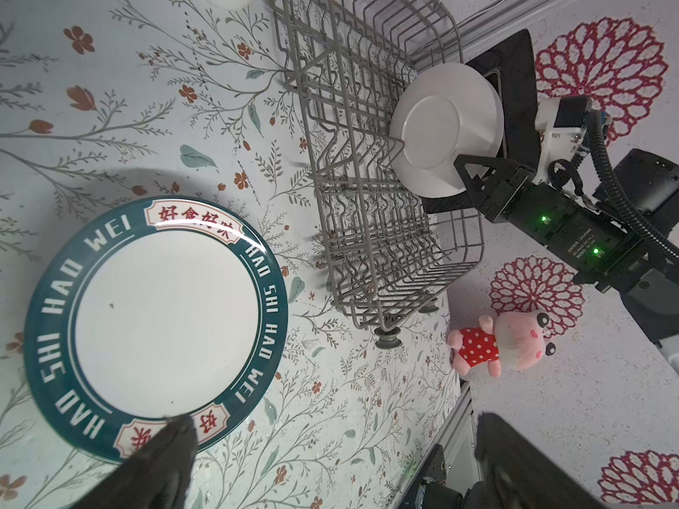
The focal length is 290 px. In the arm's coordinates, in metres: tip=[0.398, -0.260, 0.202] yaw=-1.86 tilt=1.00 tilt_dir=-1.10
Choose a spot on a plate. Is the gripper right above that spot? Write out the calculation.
Plate: pixel (155, 321)
Going straight down, the gripper lands at: (156, 362)
Offset right in the image ~ -0.002 m
Offset up in the image ~ 0.028 m
Image right, in the arm's axes = (cos(yaw), sin(yaw)) = (cos(-1.86), sin(-1.86)) = (-0.285, -0.958)
Image up, in the arm's axes = (-sin(yaw), cos(yaw)) = (0.958, -0.285)
Move = offset right * image right + offset up * image up = -0.002 * (-0.285, -0.958) + 0.028 * (0.958, -0.285) = (0.027, -0.006) m
Target = tip + move = (0.398, -0.260) + (0.027, -0.006) = (0.425, -0.266) m
Distance to move = sqrt(0.027**2 + (-0.006)**2) = 0.028 m
Lined up (within 0.02 m)? 0.028 >= 0.02, so no
